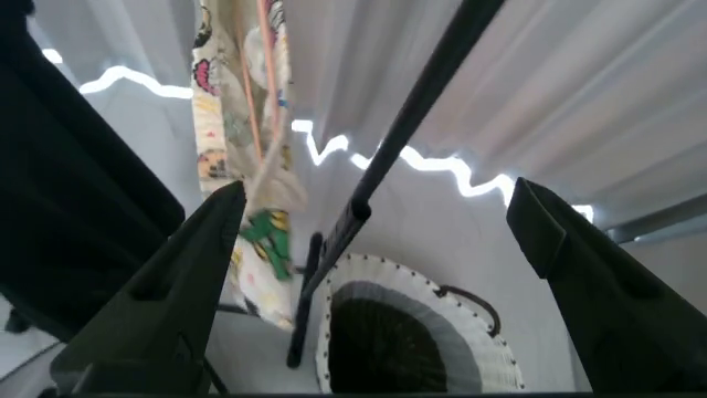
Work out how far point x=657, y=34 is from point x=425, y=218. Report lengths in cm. 81.3 cm
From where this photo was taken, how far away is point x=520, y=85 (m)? 1.011 m
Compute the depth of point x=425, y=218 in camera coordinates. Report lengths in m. 1.338 m
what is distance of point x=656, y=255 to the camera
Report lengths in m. 1.068 m
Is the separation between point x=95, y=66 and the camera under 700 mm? No
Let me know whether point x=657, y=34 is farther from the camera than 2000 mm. No
